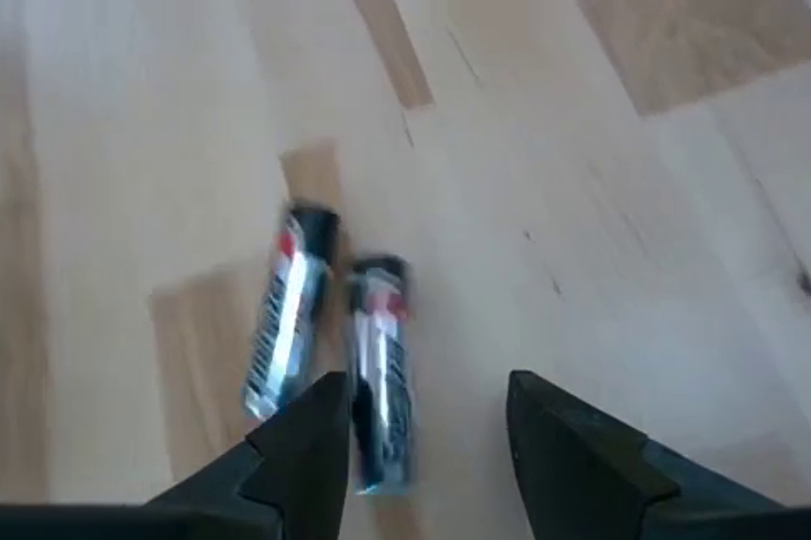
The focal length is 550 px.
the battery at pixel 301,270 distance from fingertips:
4 centimeters.
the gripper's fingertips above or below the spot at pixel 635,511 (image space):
Above.
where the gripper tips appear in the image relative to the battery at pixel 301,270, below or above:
Below.
